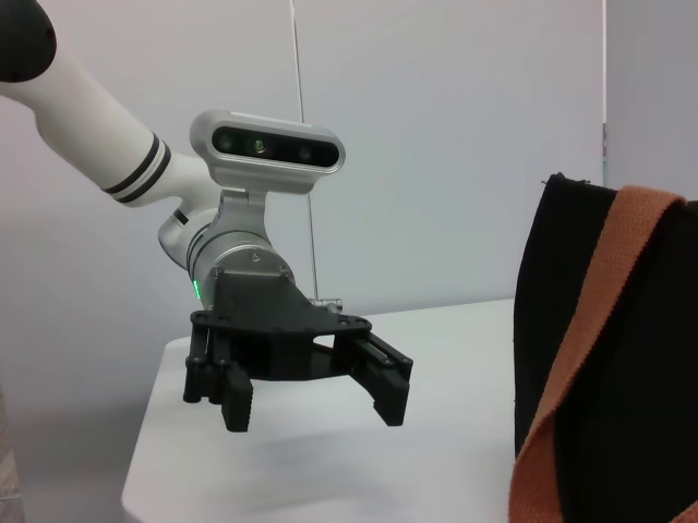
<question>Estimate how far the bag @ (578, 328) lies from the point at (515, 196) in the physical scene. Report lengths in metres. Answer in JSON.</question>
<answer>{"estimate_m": 0.634}</answer>
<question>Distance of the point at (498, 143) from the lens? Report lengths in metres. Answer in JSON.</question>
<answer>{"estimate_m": 0.884}</answer>
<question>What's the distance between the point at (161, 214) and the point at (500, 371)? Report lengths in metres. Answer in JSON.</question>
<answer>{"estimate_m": 0.453}</answer>
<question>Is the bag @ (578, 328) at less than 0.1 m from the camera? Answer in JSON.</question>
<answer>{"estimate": false}</answer>
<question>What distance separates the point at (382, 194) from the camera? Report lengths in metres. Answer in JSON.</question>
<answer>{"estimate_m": 0.866}</answer>
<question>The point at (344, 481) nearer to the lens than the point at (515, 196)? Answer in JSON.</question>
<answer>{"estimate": true}</answer>
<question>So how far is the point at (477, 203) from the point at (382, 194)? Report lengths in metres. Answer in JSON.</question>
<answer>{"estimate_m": 0.133}</answer>
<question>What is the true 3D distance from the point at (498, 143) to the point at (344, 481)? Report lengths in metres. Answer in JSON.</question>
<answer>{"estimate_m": 0.566}</answer>
